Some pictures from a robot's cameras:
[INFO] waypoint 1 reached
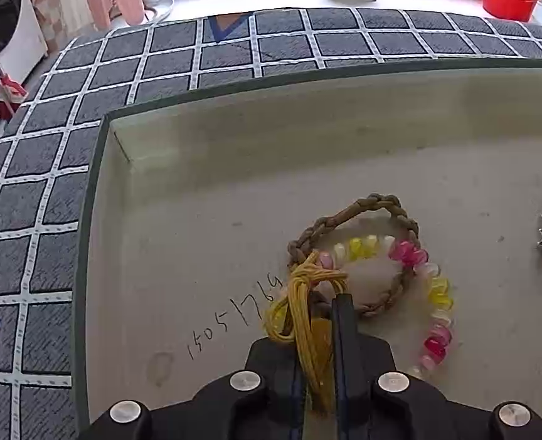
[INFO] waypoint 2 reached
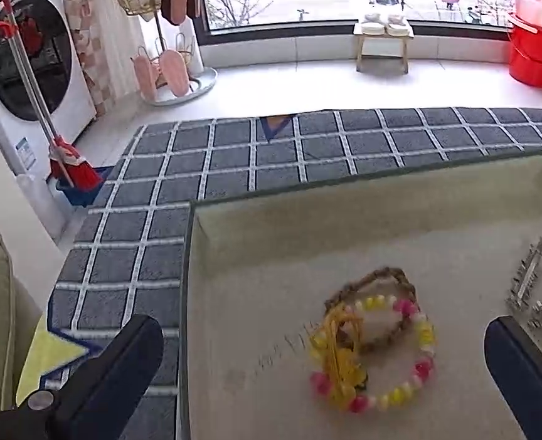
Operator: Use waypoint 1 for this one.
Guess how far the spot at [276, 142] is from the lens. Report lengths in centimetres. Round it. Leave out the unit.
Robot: 19
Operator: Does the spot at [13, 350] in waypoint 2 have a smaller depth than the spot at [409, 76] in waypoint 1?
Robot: No
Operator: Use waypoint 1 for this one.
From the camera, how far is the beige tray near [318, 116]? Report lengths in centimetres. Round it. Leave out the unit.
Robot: 19
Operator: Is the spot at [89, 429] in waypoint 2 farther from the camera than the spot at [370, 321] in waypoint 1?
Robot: No
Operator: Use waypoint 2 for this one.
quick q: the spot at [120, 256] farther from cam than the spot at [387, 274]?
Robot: Yes
